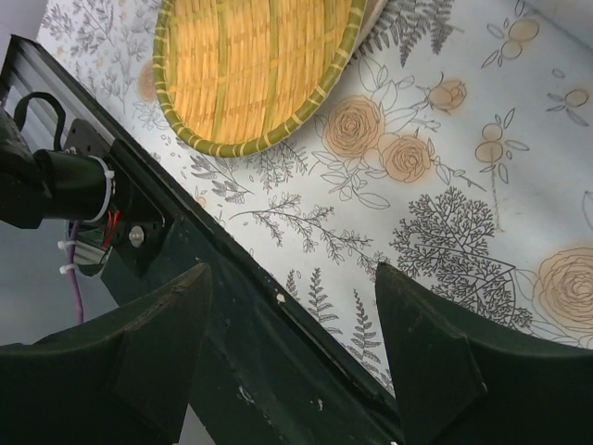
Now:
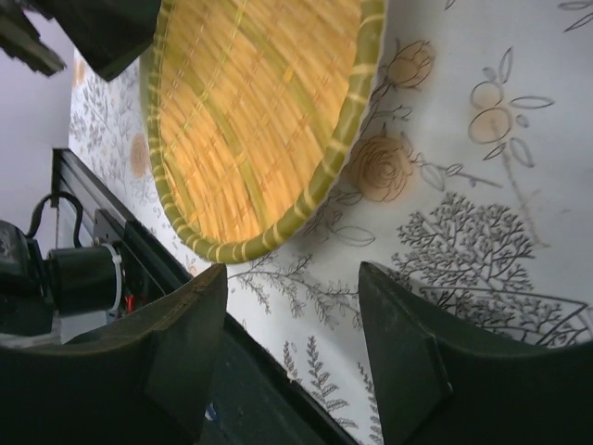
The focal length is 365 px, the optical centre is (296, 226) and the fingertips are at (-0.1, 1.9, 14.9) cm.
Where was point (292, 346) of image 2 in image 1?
[297, 273]
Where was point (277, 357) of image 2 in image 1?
[280, 280]
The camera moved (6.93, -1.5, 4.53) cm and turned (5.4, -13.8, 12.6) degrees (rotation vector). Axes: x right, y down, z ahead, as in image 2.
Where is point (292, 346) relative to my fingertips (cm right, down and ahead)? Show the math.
Match in image 1: (297, 273)
Lens distortion: small
Corrected for the turn = (297, 273) rotated by (-5.4, 13.8, -12.6) degrees = (402, 299)
Parallax in x = 402 - 292 = 110 px
Pixels from centre = 402 - 296 = 106 px
Depth = (focal length × move right - pixels from centre × move ahead) / parallax = (365 × 6.93 - 106 × 4.53) / 110 = (2529.45 - 480.18) / 110 = 2049.27 / 110 = 18.6 cm
Right of the camera = (x - centre x) × depth / focal length = (292 - 296) × 18.6 / 365 = -0.2 cm
Down from the camera = (y - centre y) × depth / focal length = (346 - 226) × 18.6 / 365 = 6.1 cm
From the fingertips = (right, down, depth) - fingertips = (-0.2, 6.1, 18.6) - (-0.1, 1.9, 14.9) = (-0.1, 4.2, 3.7) cm
If I closed now, would that point be between the fingertips? no
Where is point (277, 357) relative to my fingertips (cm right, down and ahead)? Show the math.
Match in image 1: (280, 280)
Lens distortion: small
Corrected for the turn = (280, 280) rotated by (-5.4, 13.8, -12.6) degrees = (386, 310)
Parallax in x = 386 - 277 = 109 px
Pixels from centre = 386 - 296 = 90 px
Depth = (focal length × move right - pixels from centre × move ahead) / parallax = (365 × 6.93 - 90 × 4.53) / 109 = (2529.45 - 407.7) / 109 = 2121.75 / 109 = 19.5 cm
Right of the camera = (x - centre x) × depth / focal length = (277 - 296) × 19.5 / 365 = -1.0 cm
Down from the camera = (y - centre y) × depth / focal length = (357 - 226) × 19.5 / 365 = 7.0 cm
From the fingertips = (right, down, depth) - fingertips = (-1.0, 7.0, 19.5) - (-0.1, 1.9, 14.9) = (-0.9, 5.1, 4.6) cm
If I closed now, would that point be between the fingertips? no
